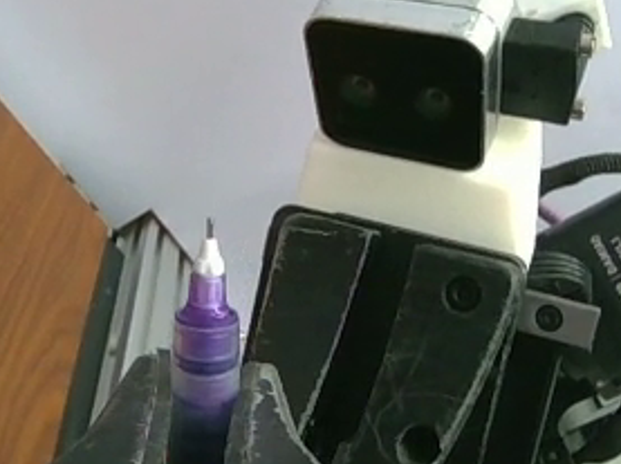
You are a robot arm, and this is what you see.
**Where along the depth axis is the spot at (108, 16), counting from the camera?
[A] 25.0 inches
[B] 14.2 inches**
A

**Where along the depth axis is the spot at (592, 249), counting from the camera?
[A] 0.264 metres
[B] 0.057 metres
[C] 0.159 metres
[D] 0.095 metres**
A

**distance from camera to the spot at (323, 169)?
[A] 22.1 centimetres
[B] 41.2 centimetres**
A

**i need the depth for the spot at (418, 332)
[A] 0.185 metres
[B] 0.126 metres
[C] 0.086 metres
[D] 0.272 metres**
A

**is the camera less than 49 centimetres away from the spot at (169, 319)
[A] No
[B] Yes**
A

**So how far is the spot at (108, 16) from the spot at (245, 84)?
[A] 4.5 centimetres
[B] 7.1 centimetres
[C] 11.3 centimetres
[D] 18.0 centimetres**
C

